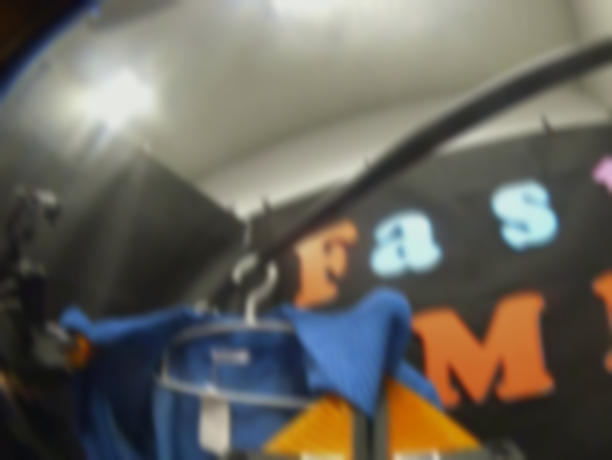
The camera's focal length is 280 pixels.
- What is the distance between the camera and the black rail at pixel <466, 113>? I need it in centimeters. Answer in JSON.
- {"answer_cm": 12.1}
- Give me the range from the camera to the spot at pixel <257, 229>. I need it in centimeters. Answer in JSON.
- {"answer_cm": 135.9}
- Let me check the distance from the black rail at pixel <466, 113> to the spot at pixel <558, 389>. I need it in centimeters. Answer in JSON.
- {"answer_cm": 74.6}
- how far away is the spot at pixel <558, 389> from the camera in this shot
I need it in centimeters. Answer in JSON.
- {"answer_cm": 34.4}
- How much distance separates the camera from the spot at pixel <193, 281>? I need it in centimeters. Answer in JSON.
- {"answer_cm": 103.5}
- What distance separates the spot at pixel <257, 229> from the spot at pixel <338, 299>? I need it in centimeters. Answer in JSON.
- {"answer_cm": 64.4}
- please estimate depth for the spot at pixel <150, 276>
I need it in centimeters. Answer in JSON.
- {"answer_cm": 92.0}
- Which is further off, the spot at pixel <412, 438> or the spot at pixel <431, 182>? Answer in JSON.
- {"answer": "spot at pixel <431, 182>"}
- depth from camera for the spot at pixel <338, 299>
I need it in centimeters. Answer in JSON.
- {"answer_cm": 88.4}
